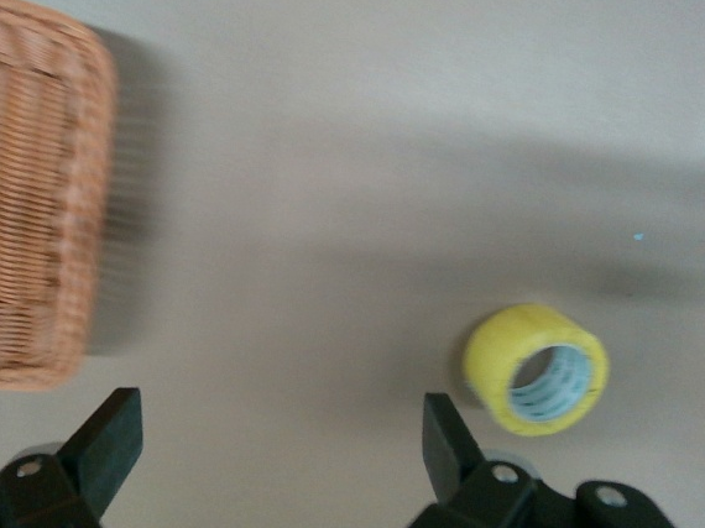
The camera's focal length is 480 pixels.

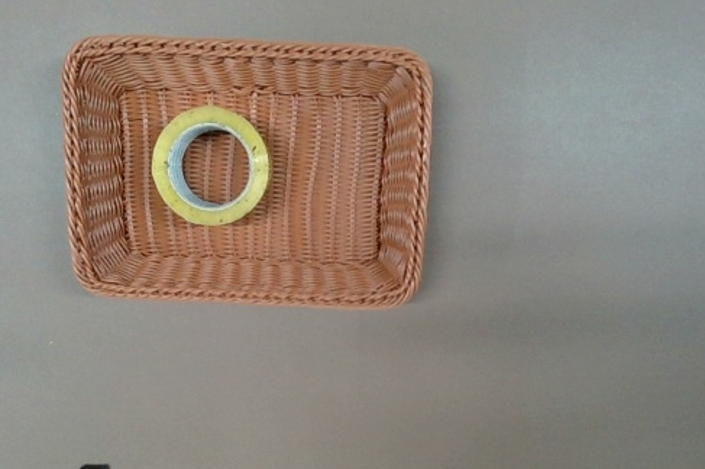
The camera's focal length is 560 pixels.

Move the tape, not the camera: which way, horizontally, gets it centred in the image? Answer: Right.
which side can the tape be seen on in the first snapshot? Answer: Right.
